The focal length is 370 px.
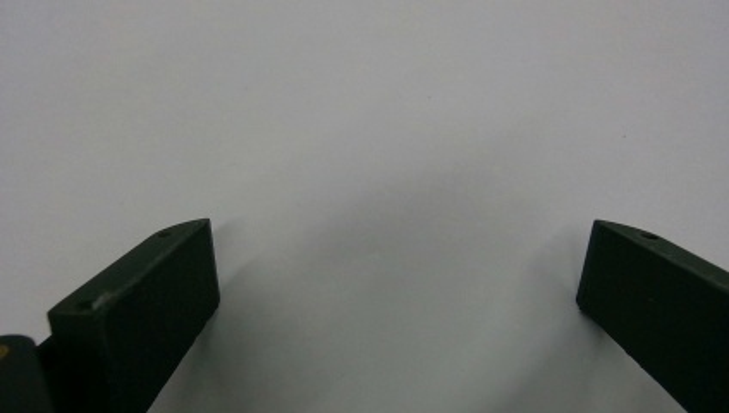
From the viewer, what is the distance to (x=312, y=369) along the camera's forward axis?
0.091 m

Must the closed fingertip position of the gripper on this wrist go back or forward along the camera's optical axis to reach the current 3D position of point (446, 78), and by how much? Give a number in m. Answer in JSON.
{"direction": "forward", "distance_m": 0.020}

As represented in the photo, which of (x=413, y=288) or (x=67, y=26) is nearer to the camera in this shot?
(x=413, y=288)

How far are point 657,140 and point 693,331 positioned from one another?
0.277 ft

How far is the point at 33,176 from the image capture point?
4.60 inches

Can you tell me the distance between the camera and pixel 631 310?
72 millimetres

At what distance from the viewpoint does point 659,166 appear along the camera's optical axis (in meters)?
0.116

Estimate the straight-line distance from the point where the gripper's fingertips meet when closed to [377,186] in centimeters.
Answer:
1.5

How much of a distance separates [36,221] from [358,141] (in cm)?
9.9

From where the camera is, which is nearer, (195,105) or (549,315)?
(549,315)

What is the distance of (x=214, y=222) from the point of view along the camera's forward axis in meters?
0.109

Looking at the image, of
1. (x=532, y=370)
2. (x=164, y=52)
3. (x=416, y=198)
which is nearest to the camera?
(x=532, y=370)

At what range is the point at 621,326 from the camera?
2.94 inches

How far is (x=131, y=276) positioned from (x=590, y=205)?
0.381 ft

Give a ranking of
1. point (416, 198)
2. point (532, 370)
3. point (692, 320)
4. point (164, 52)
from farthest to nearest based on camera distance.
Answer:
point (164, 52), point (416, 198), point (532, 370), point (692, 320)

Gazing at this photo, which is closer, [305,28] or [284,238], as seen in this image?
[284,238]

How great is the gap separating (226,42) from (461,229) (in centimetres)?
11.3

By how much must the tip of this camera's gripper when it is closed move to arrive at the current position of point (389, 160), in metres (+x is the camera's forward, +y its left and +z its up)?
(0.004, 0.002, 0.022)

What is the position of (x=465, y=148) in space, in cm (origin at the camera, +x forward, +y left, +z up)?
(12.0, -3.2, 1.9)

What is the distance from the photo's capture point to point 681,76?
0.133 m

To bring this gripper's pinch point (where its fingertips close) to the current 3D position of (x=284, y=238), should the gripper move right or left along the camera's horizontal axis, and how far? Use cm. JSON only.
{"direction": "left", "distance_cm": 3.2}

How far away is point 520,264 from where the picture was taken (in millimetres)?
102

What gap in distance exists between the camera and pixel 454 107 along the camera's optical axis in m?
0.127

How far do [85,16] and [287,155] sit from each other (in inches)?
4.46

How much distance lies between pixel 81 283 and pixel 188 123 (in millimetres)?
58

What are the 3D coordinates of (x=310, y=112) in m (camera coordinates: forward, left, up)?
(0.127, 0.018, 0.032)

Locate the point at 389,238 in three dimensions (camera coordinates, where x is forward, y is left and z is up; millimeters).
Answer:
(106, -7, -9)
